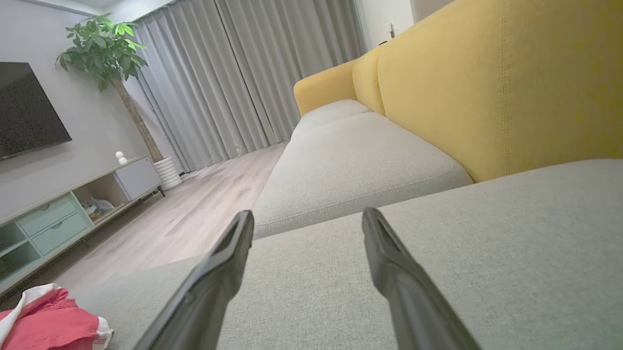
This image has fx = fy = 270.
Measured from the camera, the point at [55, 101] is 2.37 meters away.
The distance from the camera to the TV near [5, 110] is 1.88 meters.
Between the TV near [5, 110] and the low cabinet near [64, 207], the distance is 0.85 meters.
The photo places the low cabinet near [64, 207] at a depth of 1.89 meters.
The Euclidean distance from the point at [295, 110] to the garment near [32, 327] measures 3.55 meters.
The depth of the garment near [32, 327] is 0.29 meters.
